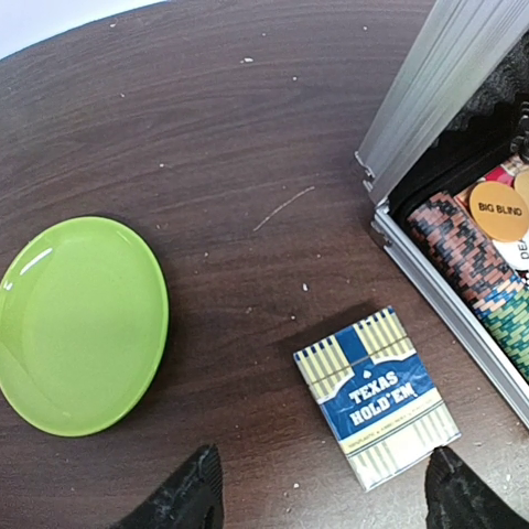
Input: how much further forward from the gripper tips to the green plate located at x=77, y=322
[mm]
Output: 122
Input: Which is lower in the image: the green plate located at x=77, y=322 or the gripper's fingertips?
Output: the gripper's fingertips
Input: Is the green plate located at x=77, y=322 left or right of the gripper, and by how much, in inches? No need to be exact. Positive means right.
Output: -7
